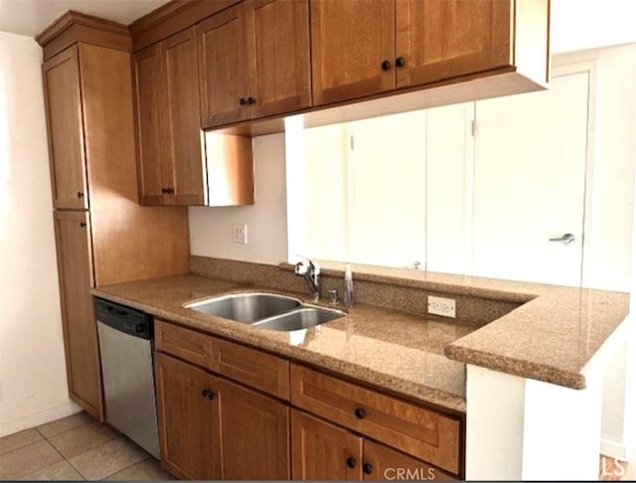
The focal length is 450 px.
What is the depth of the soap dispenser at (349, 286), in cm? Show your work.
Opposite edges: (349, 264), (348, 308)
True size ~ 19.7 cm
Size in the image = sqrt((349 - 348)**2 + (308 - 264)**2) = 44 px
Depth = focal length * true size / size in the image = 450 * 19.7 / 44 = 201.5 cm
